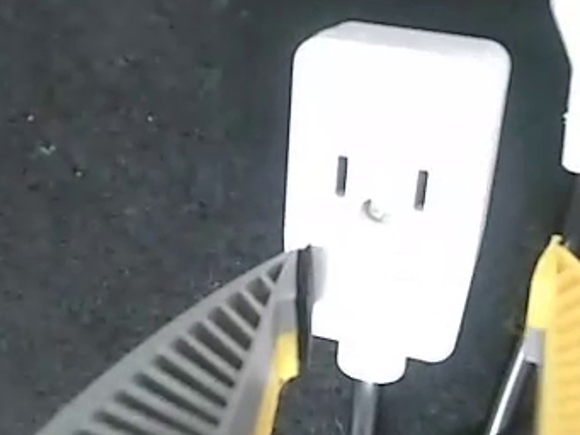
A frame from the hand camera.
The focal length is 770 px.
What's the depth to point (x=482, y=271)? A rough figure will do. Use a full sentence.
Point (x=482, y=271) has a depth from the camera of 14 cm.
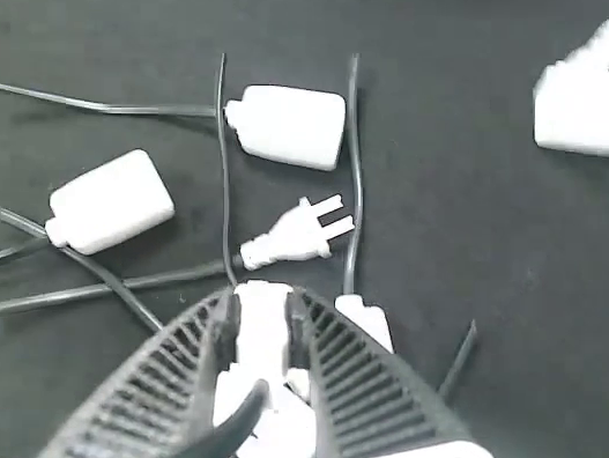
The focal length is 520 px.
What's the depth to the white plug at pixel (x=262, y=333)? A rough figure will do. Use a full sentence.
The white plug at pixel (x=262, y=333) has a depth from the camera of 12 cm.
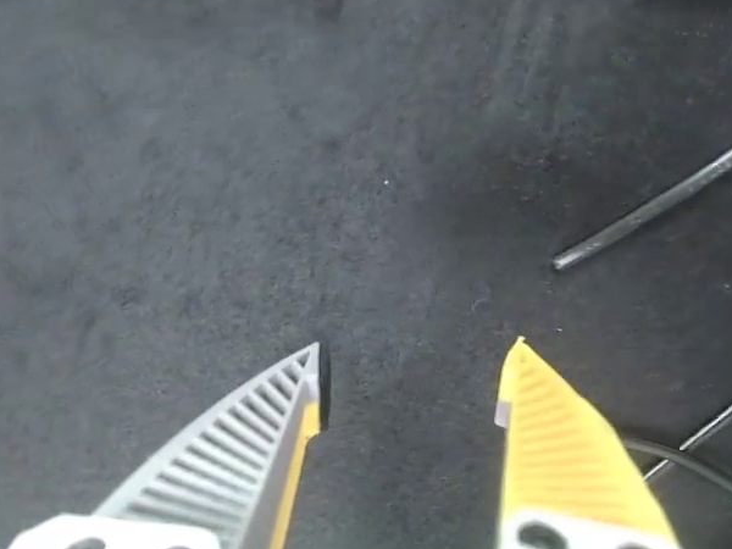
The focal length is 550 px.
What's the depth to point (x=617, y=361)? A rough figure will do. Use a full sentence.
Point (x=617, y=361) has a depth from the camera of 19 cm.
